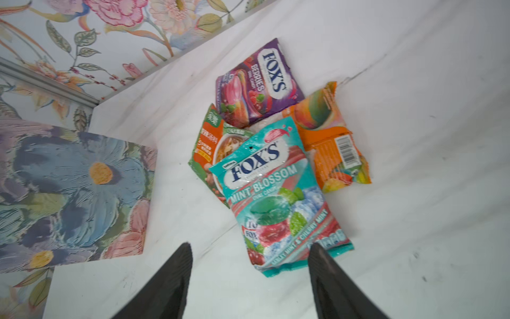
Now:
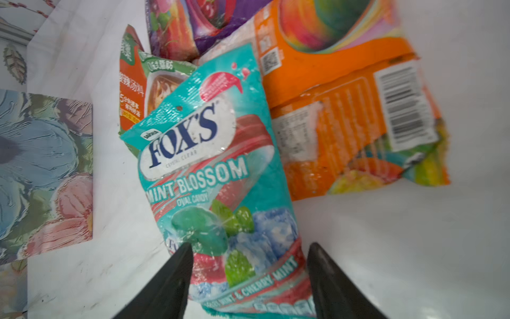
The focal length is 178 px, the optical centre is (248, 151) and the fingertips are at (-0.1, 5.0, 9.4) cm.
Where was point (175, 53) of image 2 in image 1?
[236, 124]
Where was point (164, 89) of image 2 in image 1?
[234, 143]
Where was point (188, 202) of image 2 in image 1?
[261, 196]
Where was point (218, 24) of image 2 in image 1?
[262, 112]
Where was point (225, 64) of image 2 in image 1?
[279, 125]
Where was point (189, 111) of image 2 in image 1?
[258, 148]
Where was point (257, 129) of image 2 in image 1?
[298, 151]
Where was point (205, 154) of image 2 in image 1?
[274, 166]
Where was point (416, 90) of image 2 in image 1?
[350, 145]
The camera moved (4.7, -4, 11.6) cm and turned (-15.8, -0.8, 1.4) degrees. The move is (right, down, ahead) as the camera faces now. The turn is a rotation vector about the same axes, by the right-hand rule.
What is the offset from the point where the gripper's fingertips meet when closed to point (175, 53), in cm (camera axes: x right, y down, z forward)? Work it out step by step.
Match in image 1: (236, 124)
Lens distortion: small
With the camera's turn undone = (236, 124) rotated by (15.8, 0.8, -1.4) degrees = (236, 71)
Parallax in x = 236 − 175 = 61 px
Pixels from centre = 236 − 248 = -12 px
Depth = (focal length × move right − pixels from centre × move ahead) / parallax = (178 × 4.7 − (-12) × 11.6) / 61 = (836.6 − (-139.2)) / 61 = 975.8 / 61 = 16.0 cm
Right of the camera ≈ -6.5 cm
Down from the camera ≈ -8.2 cm
From the fingertips = (right, down, depth) − fingertips = (-6.5, -8.2, 16.0) − (-0.1, 5.0, 9.4) = (-6.4, -13.2, 6.6) cm
If I closed now, would that point be between the fingertips? no
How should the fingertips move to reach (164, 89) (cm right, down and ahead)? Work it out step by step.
Match in image 1: (234, 143)
Lens distortion: small
With the camera's turn undone = (234, 143) rotated by (15.8, 0.8, -1.4) degrees = (235, 92)
Parallax in x = 235 − 164 = 71 px
Pixels from centre = 235 − 248 = -13 px
Depth = (focal length × move right − pixels from centre × move ahead) / parallax = (178 × 4.7 − (-13) × 11.6) / 71 = (836.6 − (-150.8)) / 71 = 987.4 / 71 = 13.9 cm
Right of the camera ≈ -6.5 cm
Down from the camera ≈ -4.5 cm
From the fingertips = (right, down, depth) − fingertips = (-6.5, -4.5, 13.9) − (-0.1, 5.0, 9.4) = (-6.4, -9.5, 4.5) cm
If I closed now, would that point be between the fingertips? no
